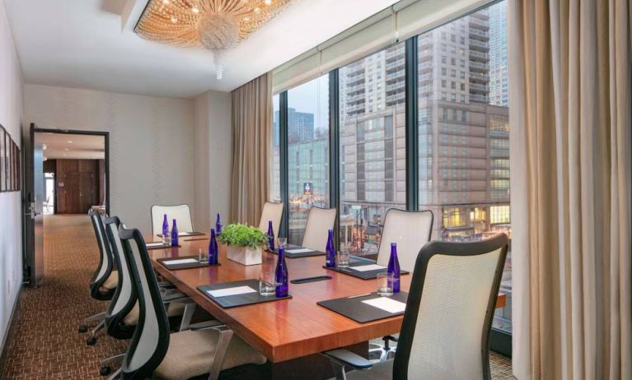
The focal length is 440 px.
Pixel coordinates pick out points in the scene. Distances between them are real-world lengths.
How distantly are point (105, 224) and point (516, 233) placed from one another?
2468 millimetres

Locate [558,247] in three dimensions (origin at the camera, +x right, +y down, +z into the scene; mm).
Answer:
(1344, 318, 2436)

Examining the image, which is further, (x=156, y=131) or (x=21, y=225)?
(x=156, y=131)

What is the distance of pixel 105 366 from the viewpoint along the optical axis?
275 cm

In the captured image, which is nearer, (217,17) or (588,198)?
(588,198)

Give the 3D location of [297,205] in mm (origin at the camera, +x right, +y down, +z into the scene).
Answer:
(-239, 193, 5547)

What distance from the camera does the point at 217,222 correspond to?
3.72m

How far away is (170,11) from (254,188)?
2.91 metres

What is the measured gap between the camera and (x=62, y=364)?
2898 mm

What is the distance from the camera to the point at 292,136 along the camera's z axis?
18.4 feet

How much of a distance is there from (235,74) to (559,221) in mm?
4202

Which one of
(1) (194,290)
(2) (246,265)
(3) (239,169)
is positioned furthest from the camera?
(3) (239,169)

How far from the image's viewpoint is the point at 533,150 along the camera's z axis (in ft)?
8.39

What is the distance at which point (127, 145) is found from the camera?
21.5 ft

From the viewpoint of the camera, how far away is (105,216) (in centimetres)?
302

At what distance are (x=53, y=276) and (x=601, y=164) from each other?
6.10m

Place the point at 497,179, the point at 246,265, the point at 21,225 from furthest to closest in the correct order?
1. the point at 21,225
2. the point at 497,179
3. the point at 246,265

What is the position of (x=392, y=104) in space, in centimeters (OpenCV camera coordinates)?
(69, -78, 398)

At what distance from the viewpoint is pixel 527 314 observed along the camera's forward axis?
8.32 ft

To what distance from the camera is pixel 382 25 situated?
3.84 metres

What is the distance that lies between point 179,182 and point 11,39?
3232mm

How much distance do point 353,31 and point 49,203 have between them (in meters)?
21.0

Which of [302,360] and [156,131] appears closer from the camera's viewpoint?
[302,360]
